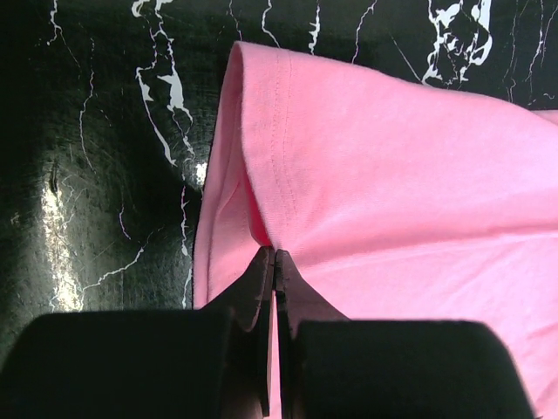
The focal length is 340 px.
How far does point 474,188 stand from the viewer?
0.755 ft

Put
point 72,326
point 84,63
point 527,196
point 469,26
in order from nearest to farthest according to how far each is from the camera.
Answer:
point 72,326 < point 84,63 < point 469,26 < point 527,196

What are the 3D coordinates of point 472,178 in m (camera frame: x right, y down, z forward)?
(0.128, -0.023, 0.224)

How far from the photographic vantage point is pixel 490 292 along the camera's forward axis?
285 mm

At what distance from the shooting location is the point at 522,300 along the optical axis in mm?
309

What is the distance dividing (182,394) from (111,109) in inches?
5.68

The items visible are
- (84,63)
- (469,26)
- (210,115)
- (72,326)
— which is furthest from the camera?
(469,26)

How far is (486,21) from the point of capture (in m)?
0.214

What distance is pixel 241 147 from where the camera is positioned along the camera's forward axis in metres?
0.150

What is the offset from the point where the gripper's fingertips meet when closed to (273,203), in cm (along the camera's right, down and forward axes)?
(-0.1, -2.3, 0.9)

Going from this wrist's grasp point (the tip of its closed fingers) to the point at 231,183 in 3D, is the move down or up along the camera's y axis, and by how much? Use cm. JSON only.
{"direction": "up", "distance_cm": 3.3}

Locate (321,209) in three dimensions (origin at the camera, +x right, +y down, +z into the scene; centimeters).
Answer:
(2.1, -0.2, 17.5)

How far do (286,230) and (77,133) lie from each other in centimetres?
10.0

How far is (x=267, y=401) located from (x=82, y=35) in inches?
5.78

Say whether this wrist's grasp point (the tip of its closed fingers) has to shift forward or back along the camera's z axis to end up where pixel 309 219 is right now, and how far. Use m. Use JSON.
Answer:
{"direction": "forward", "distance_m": 0.024}

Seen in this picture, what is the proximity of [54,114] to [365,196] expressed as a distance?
0.152 m

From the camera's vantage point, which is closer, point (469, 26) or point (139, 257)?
point (139, 257)

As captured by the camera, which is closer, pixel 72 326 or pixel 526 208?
pixel 72 326

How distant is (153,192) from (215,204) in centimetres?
3.0

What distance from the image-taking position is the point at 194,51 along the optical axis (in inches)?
5.93

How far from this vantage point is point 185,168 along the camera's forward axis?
0.162 m

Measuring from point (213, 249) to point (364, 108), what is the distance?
10.6 cm

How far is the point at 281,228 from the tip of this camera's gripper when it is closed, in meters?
0.017

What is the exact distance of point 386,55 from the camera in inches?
7.51

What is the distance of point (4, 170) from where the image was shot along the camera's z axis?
134 millimetres

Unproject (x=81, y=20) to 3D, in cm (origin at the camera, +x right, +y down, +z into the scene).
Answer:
(-7.8, -7.5, 13.2)

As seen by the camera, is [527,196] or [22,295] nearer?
[22,295]
